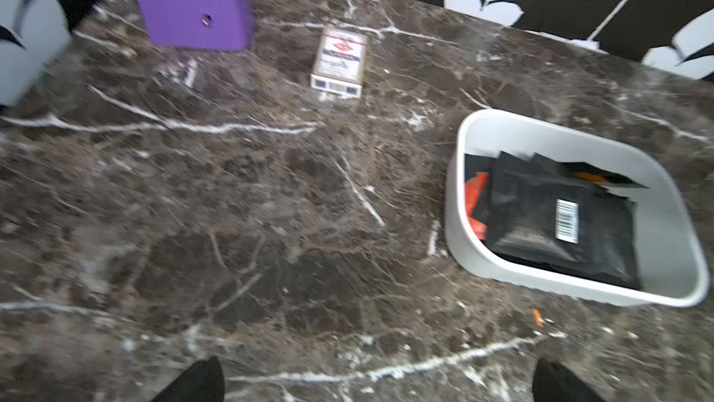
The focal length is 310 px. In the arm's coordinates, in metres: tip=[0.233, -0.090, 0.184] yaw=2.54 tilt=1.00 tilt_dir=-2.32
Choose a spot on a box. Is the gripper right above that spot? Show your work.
Box: pixel (572, 289)
Going straight down, the gripper lands at: (337, 383)
Error right in the image ~ 0.199 m
Error up in the image ~ 0.067 m
Image right, in the arm's axes = (cos(yaw), sin(yaw)) = (cos(2.54), sin(2.54)) = (-0.824, 0.566)
Image up, in the arm's axes = (-sin(yaw), cos(yaw)) = (-0.566, -0.824)
Move = error right * image right + error up * image up = 0.199 * (-0.824, 0.566) + 0.067 * (-0.566, -0.824) = (-0.202, 0.057) m
New position = tip + move = (0.233, -0.090) + (-0.202, 0.057) = (0.031, -0.033) m
Distance to move = sqrt((-0.202)**2 + 0.057**2) = 0.210 m
Lined up (within 0.02 m)? 0.210 >= 0.02, so no
